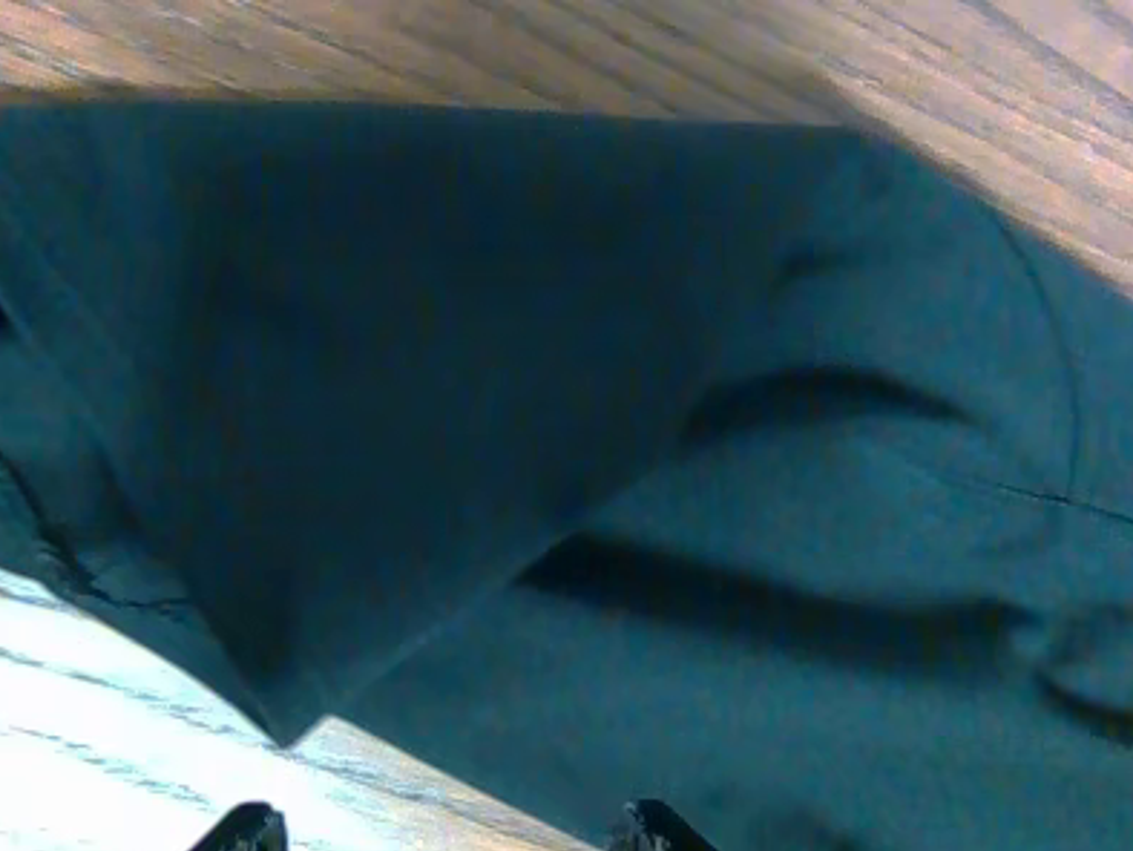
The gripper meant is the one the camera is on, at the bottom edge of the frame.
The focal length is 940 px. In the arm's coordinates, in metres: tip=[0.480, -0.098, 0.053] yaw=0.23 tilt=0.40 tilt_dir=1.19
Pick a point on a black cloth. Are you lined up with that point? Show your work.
Black cloth: pixel (596, 447)
Where the gripper would land: (362, 682)
Gap right in the image ~ 0.038 m
Gap up in the image ~ 0.037 m
Image right, in the arm's axes = (cos(yaw), sin(yaw)) = (cos(0.23), sin(0.23)) = (0.974, 0.228)
Image up, in the arm's axes = (-sin(yaw), cos(yaw)) = (-0.228, 0.974)
Move = gap right * image right + gap up * image up = 0.038 * (0.974, 0.228) + 0.037 * (-0.228, 0.974) = (0.029, 0.045) m
Goal = tip + move = (0.480, -0.098) + (0.029, 0.045) = (0.509, -0.053) m
Distance to move = sqrt(0.029**2 + 0.045**2) = 0.054 m
Lined up (within 0.02 m)? 0.054 >= 0.02, so no
